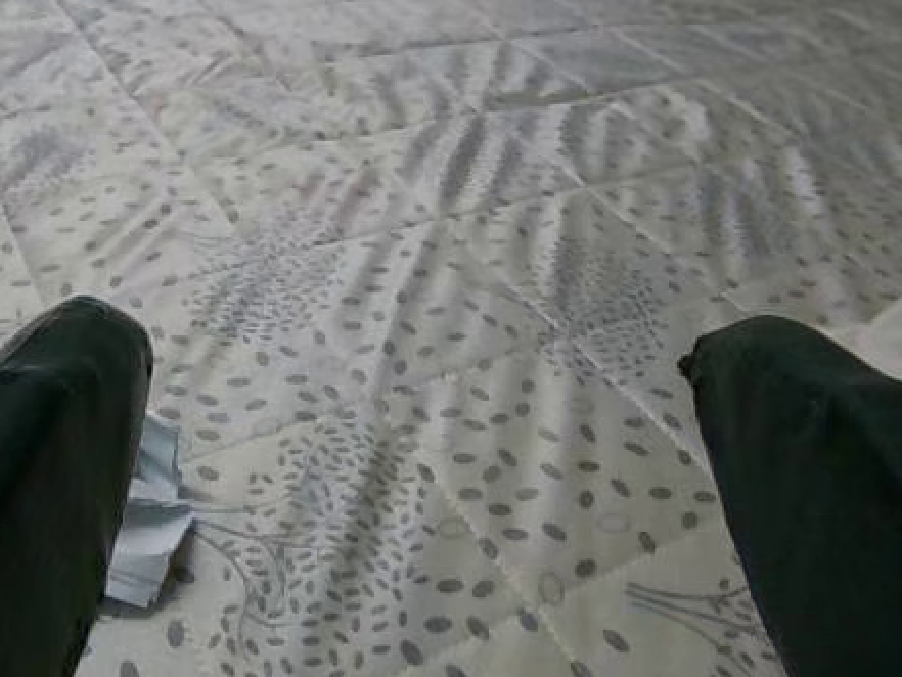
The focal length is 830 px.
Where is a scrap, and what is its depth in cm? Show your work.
Location: (144, 522)
Opposite edges: (137, 607), (177, 435)
Span in the image = √((177 − 137)² + (607 − 435)²) = 177 px
Actual span ≈ 5.8 cm
Distance from the camera = focal length × actual span ÷ span in the image = 830 × 5.8 ÷ 177 = 27.2 cm
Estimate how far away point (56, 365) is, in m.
0.077
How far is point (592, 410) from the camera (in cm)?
34.2
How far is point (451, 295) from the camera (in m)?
0.392
